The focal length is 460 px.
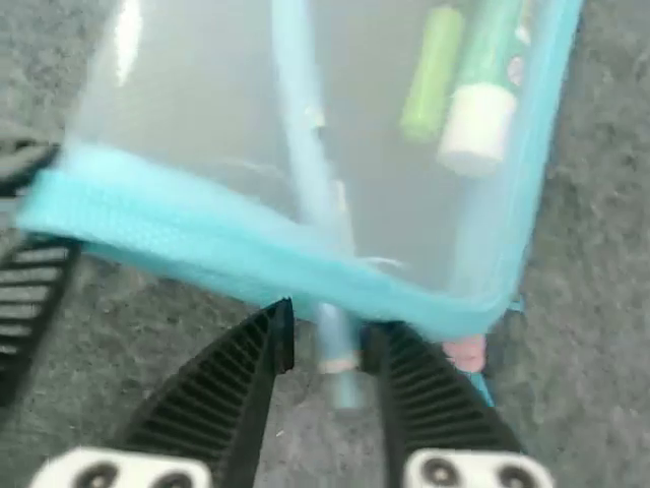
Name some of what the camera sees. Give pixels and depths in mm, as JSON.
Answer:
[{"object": "zip", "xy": [235, 245], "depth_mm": 118}, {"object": "marker", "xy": [432, 71], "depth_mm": 177}, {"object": "pen", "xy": [306, 183], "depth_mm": 165}, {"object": "white-capped tube", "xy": [482, 102], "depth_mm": 176}]

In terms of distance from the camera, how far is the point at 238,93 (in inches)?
6.74

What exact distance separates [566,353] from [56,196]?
18.9 centimetres

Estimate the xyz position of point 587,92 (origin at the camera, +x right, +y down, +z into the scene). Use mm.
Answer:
(101, -61, 184)

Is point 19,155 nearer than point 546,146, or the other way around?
point 19,155

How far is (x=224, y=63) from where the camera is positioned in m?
0.170

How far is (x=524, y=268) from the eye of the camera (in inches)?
7.33

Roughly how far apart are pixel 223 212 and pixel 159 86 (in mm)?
77

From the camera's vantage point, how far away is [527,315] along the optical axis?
0.616ft

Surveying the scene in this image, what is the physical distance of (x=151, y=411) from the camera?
86 mm

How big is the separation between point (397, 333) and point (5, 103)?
0.159 meters

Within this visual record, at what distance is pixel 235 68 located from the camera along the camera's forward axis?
0.170 metres

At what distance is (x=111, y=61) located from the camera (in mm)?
166

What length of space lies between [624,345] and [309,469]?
0.140m

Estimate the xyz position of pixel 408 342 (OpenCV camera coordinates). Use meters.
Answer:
(0.018, 0.024, 0.114)

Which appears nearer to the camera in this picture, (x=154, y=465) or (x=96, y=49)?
(x=154, y=465)

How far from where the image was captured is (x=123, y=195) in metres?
0.108

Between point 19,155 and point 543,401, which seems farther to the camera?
point 543,401
